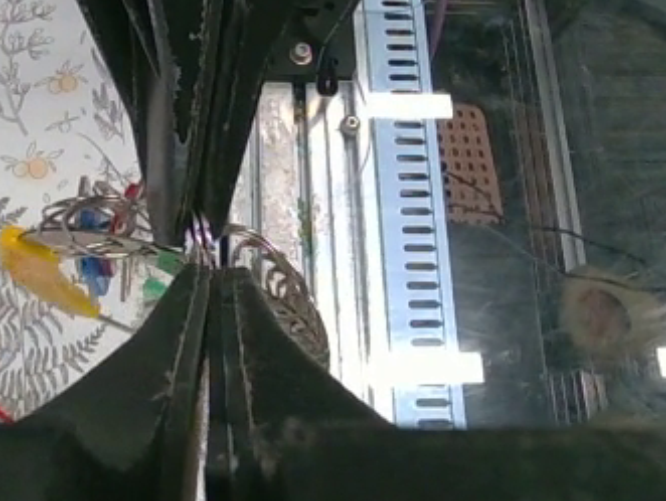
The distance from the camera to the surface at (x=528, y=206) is 49.4 centimetres.
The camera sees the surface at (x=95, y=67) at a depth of 46.3 centimetres.
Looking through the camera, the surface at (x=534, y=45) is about 52.6 centimetres away.
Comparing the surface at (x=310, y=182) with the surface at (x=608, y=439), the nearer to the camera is the surface at (x=608, y=439).
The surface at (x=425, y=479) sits 3.4 centimetres from the camera.
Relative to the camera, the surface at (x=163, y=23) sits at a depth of 12.8 centimetres.
